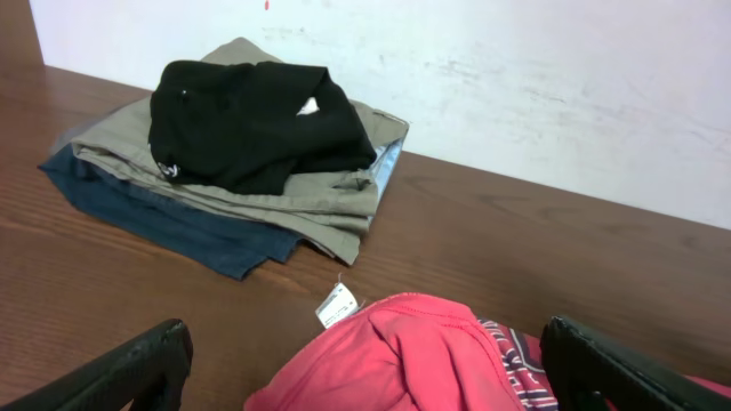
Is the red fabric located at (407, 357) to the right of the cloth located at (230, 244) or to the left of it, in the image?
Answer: Right.
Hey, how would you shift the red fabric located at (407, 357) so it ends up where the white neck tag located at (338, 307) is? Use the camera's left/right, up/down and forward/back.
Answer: Left: 0.050 meters; up: 0.013 meters; forward: 0.072 meters.
